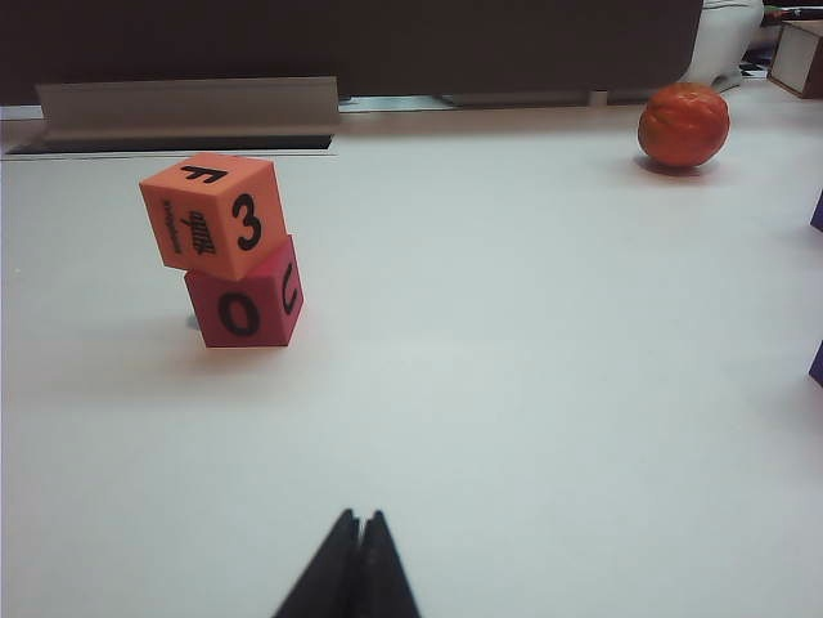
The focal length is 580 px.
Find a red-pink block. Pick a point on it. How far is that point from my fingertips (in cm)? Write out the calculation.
Where the fingertips would meet: at (364, 535), depth ≈ 9.6 cm
Red-pink block: at (250, 312), depth ≈ 33.9 cm
Forward = object depth - fingertip depth = 33.9 - 9.6 = 24.3 cm
Right of the fingertips ≈ -8.9 cm
Down from the fingertips ≈ -3.4 cm
Total distance = sqrt(forward^2 + right^2 + down^2) = sqrt(24.3^2 + (-8.9)^2 + (-3.4)^2) = 26.1 cm
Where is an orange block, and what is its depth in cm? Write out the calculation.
Position in the image: (215, 211)
Edge pixels: (154, 236), (279, 198)
Size in the image = sqrt((279 - 154)^2 + (236 - 198)^2) = 131 px
True size ≈ 7.1 cm
Depth = focal length * true size / size in the image = 580 * 7.1 / 131 = 31.4 cm
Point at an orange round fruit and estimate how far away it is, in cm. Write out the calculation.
Position in the image: (684, 121)
Edge pixels: (644, 111), (724, 138)
Size in the image = sqrt((724 - 644)^2 + (138 - 111)^2) = 84 px
True size ≈ 7.4 cm
Depth = focal length * true size / size in the image = 580 * 7.4 / 84 = 51.1 cm
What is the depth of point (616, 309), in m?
0.373
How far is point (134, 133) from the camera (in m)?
0.716
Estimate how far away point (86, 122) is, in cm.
73.0
